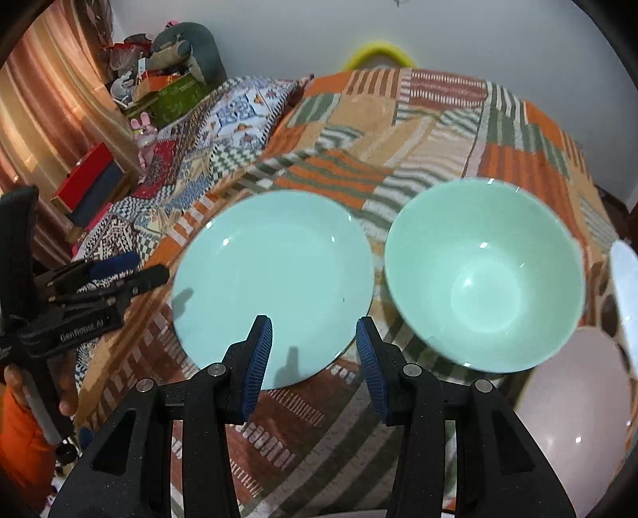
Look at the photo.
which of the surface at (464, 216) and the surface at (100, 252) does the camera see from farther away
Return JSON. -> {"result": "surface at (100, 252)"}
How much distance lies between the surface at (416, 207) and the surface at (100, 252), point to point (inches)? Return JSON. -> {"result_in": 28.0}
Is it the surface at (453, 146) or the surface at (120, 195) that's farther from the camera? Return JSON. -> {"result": "surface at (120, 195)"}
